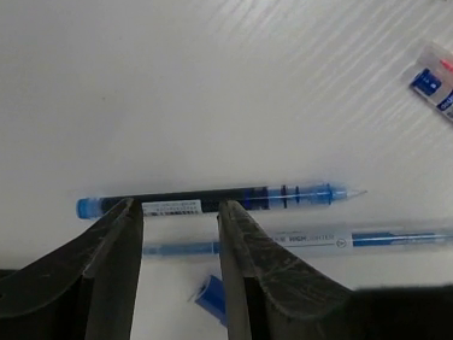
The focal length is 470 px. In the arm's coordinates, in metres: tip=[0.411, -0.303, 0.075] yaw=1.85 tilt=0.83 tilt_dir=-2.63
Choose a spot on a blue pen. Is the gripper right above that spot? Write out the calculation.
Blue pen: pixel (316, 241)
Going straight down, the gripper lands at: (211, 184)
Offset right in the image ≈ 0.043 m
Offset up in the image ≈ -0.023 m
Image right, in the arm's axes = (cos(yaw), sin(yaw)) = (cos(1.85), sin(1.85)) = (-0.276, 0.961)
Image up, in the arm's axes = (-sin(yaw), cos(yaw)) = (-0.961, -0.276)
Move = offset right * image right + offset up * image up = 0.043 * (-0.276, 0.961) + (-0.023) * (-0.961, -0.276) = (0.010, 0.048) m
Goal = tip + move = (0.411, -0.303) + (0.010, 0.048) = (0.421, -0.255) m
Length of the move = sqrt(0.010^2 + 0.048^2) = 0.049 m
Lined up (within 0.02 m)? 0.049 >= 0.02, so no
